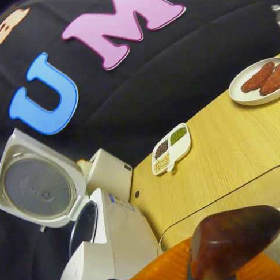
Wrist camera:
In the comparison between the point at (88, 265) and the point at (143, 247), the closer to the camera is the point at (88, 265).
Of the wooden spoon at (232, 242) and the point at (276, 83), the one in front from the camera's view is the wooden spoon at (232, 242).
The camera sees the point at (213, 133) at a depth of 45 cm.
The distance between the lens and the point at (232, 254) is 5 cm.
